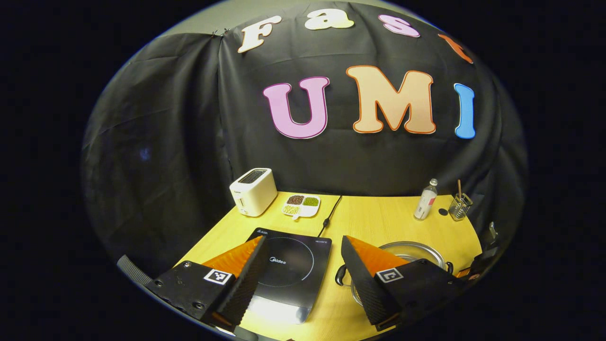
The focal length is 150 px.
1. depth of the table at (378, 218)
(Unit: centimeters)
The table at (378, 218) is at a depth of 50.6 centimeters.
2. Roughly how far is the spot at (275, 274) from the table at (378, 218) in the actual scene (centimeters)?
The distance from the spot at (275, 274) to the table at (378, 218) is 42.6 centimeters.
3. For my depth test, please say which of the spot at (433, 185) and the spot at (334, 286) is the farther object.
Of the spot at (433, 185) and the spot at (334, 286), the one farther from the camera is the spot at (433, 185).
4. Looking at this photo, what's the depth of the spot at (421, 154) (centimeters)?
The z-distance from the camera to the spot at (421, 154) is 47.8 centimeters.
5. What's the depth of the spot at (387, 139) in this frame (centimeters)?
From the viewpoint of this photo, the spot at (387, 139) is 50.3 centimeters away.
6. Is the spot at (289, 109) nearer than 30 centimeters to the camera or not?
No
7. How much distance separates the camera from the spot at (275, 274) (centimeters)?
The estimated depth of the spot at (275, 274) from the camera is 30.0 centimeters.
